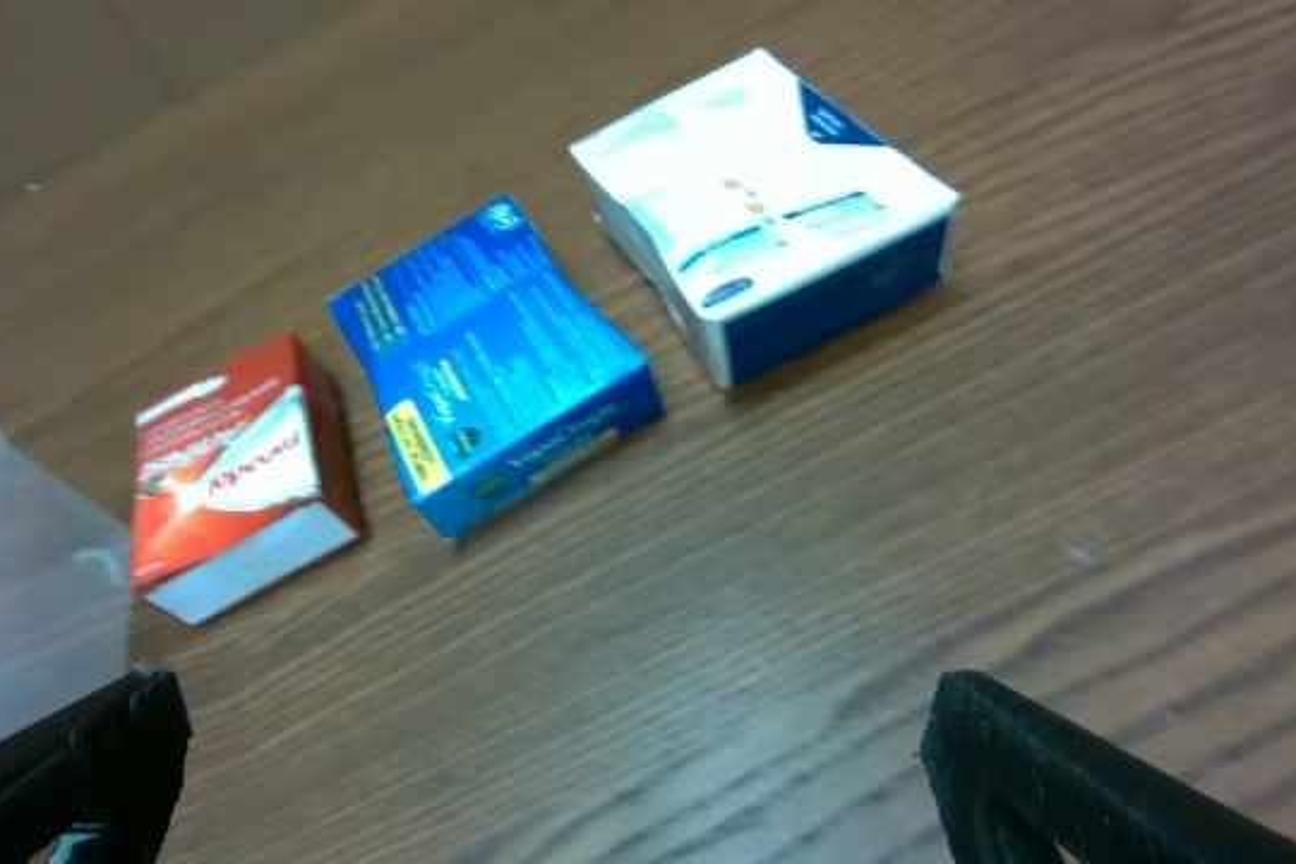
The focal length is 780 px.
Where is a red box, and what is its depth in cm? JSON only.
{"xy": [246, 507], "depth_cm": 24.8}
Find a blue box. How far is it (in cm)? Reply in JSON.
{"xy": [512, 380], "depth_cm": 24.0}
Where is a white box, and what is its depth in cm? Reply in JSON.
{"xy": [774, 214], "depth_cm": 23.2}
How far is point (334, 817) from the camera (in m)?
0.213
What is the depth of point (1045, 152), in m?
0.262
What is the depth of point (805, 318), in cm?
23.1
